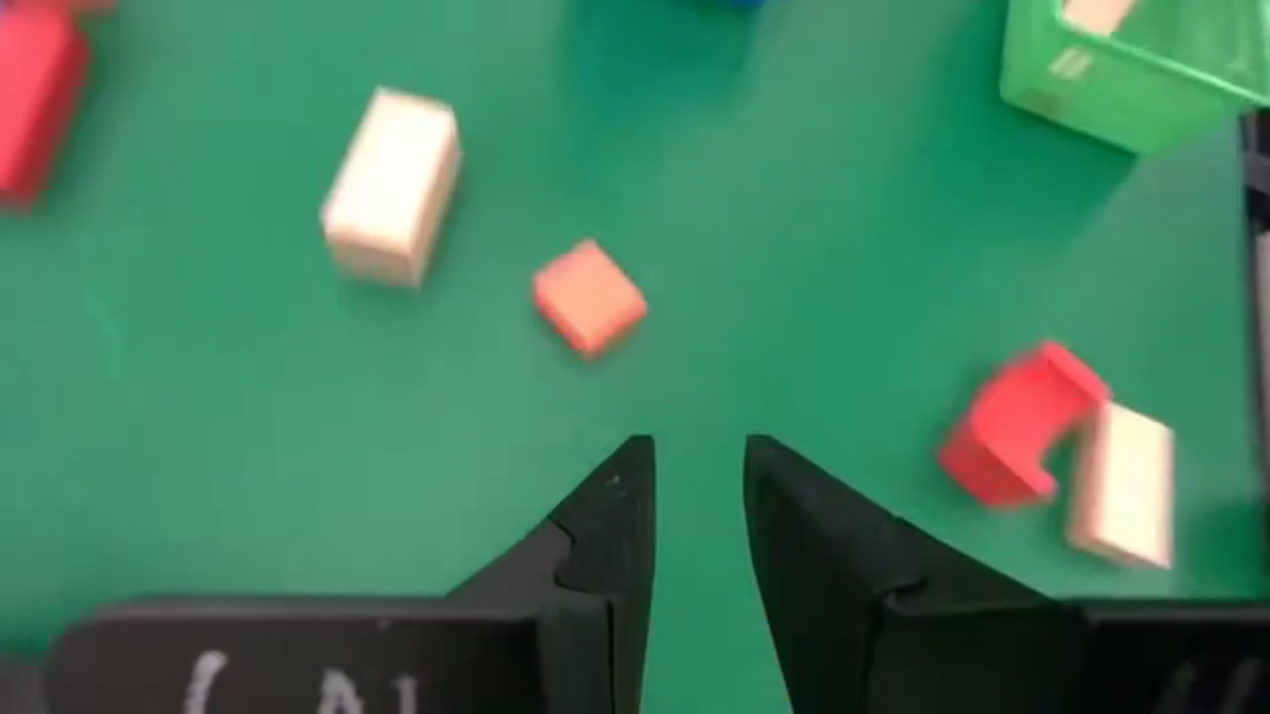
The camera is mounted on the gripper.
[request] In a copy of this image mirrored left-to-right, is the small red block at x=42, y=40 to the right or left of the cream block at x=393, y=181?
[reply] right
[request] To bring the small red block at x=42, y=40 horizontally closer to the salmon-pink block at x=588, y=298, is moving it rightward in the image the wrong way?
[reply] no
[request] If this picture were rotated 180 degrees, would the cream block at x=393, y=181 end up to the right or left of the salmon-pink block at x=588, y=298?
[reply] right
[request] Suppose the photo is turned upside down. Does the cream block at x=393, y=181 end up nearer the bottom than the salmon-pink block at x=588, y=298?
[reply] yes
